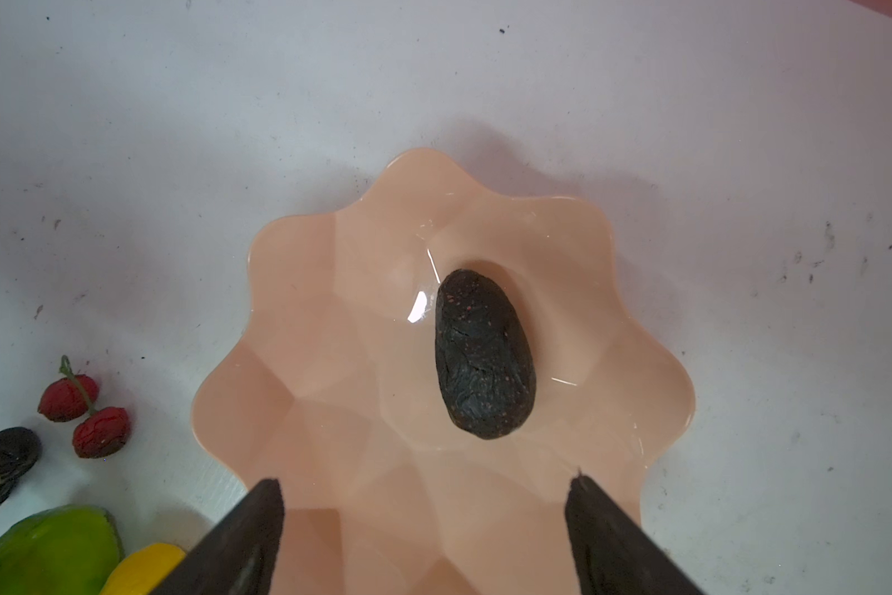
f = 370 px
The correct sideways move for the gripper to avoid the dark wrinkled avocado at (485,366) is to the left.
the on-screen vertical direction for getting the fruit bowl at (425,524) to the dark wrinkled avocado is up
